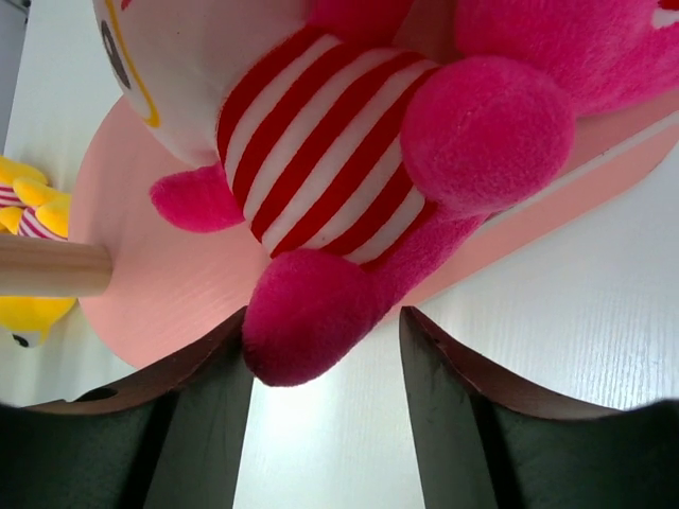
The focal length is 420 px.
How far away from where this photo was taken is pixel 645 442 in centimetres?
3.8

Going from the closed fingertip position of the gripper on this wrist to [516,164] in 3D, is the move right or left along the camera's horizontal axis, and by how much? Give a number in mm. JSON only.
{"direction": "right", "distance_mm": 38}

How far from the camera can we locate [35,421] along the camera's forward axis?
42 mm

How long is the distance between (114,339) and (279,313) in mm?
161

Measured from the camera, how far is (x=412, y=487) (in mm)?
340

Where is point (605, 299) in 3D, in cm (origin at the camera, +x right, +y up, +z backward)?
(19.5, -3.0, -30.2)

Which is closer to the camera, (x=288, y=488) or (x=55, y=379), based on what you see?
(x=288, y=488)

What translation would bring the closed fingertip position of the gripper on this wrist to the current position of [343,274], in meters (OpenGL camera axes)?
(0.005, 0.016, 0.030)

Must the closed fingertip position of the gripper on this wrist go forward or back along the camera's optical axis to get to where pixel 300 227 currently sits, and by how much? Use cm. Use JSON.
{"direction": "back", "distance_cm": 2.5}

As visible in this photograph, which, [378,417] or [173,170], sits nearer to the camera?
[173,170]

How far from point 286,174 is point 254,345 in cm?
5.0

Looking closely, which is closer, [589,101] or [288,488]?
[589,101]

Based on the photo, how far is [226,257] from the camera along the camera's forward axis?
0.203 m

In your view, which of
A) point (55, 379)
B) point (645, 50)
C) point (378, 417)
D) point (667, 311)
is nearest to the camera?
point (645, 50)

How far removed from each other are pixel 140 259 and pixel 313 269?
14.9cm

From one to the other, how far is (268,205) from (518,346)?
0.870ft

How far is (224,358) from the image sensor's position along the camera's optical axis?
0.101 metres

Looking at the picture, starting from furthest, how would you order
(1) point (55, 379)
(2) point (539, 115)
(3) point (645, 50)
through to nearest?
1. (1) point (55, 379)
2. (3) point (645, 50)
3. (2) point (539, 115)

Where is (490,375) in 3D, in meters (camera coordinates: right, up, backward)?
(0.032, -0.025, -0.087)

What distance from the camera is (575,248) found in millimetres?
313

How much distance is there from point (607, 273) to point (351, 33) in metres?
0.280

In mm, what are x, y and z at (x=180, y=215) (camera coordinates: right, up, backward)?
(-58, 16, -153)

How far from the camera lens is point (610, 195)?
0.289 metres

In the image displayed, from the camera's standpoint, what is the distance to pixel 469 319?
0.337 meters

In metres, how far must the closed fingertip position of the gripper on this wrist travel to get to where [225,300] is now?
0.073

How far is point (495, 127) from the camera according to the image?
0.078 meters

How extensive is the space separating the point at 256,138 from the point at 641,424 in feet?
0.360
